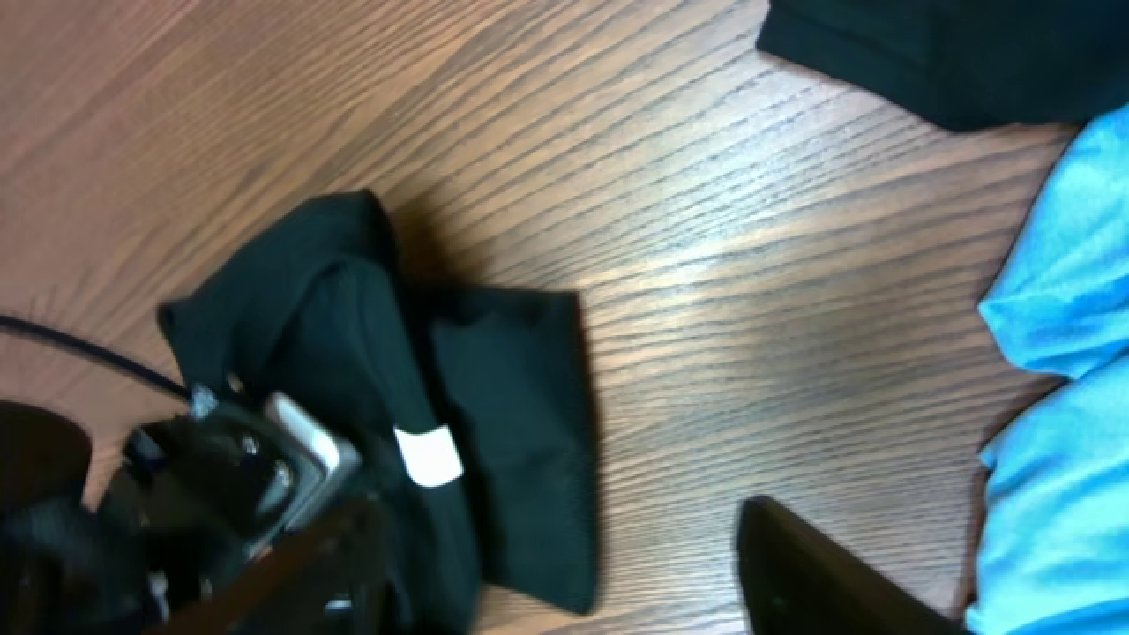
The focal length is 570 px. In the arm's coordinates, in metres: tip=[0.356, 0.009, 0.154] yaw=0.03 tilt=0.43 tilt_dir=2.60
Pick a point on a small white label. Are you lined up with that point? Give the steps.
Small white label: pixel (429, 450)
Spot straight below the gripper: (699, 327)
Offset right in the image ≈ -0.107 m
Offset up in the image ≈ -0.056 m
Image right, in the arm's axes = (cos(yaw), sin(yaw)) = (cos(0.03), sin(0.03)) = (1.000, 0.030)
Image up, in the arm's axes = (-sin(yaw), cos(yaw)) = (-0.030, 1.000)
Move = offset right × image right + offset up × image up = -0.107 × (1.000, 0.030) + (-0.056) × (-0.030, 1.000) = (-0.105, -0.059) m
Goal = tip + move = (0.356, 0.009) + (-0.105, -0.059) = (0.251, -0.050) m
Distance to move = √((-0.105)² + (-0.059)²) = 0.120 m
Lined up (within 0.02 m)? 0.120 ≥ 0.02, so no
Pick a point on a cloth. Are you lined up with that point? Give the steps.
Cloth: pixel (1052, 570)
Spot straight below the gripper: (699, 327)
Offset right in the image ≈ 0.131 m
Offset up in the image ≈ -0.075 m
Image right, in the arm's axes = (cos(yaw), sin(yaw)) = (cos(0.03), sin(0.03)) = (1.000, 0.030)
Image up, in the arm's axes = (-sin(yaw), cos(yaw)) = (-0.030, 1.000)
Move = offset right × image right + offset up × image up = 0.131 × (1.000, 0.030) + (-0.075) × (-0.030, 1.000) = (0.133, -0.071) m
Goal = tip + move = (0.356, 0.009) + (0.133, -0.071) = (0.489, -0.062) m
Distance to move = √(0.133² + (-0.071)²) = 0.151 m
Lined up (within 0.02 m)? 0.151 ≥ 0.02, so no
